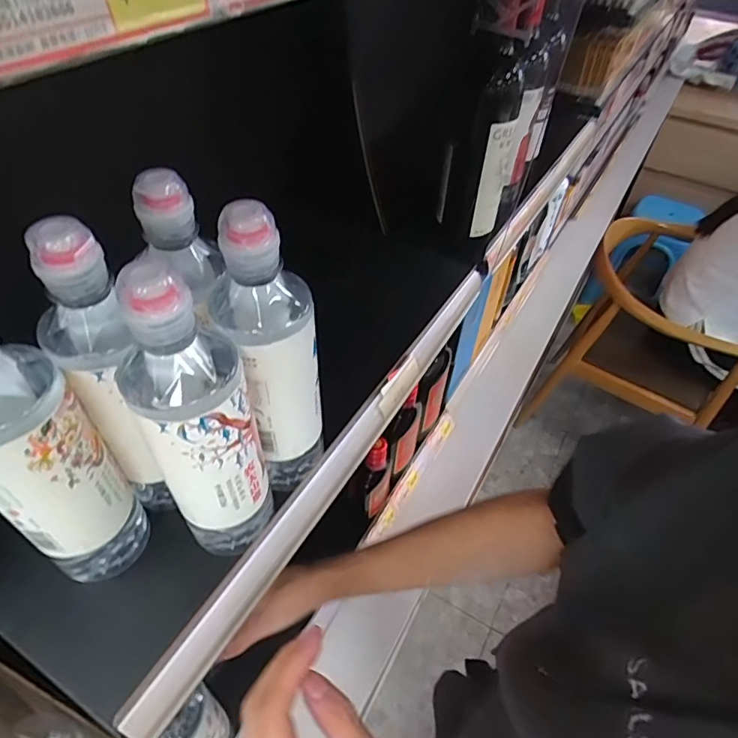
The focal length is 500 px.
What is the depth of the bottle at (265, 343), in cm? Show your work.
Opposite edges: (222, 209), (316, 463)
Physical size ≈ 17.8 cm
Apparent size = √((316 − 222)² + (463 − 209)²) = 271 px
Distance = focal length × physical size / apparent size = 500 × 17.8 / 271 = 32.8 cm
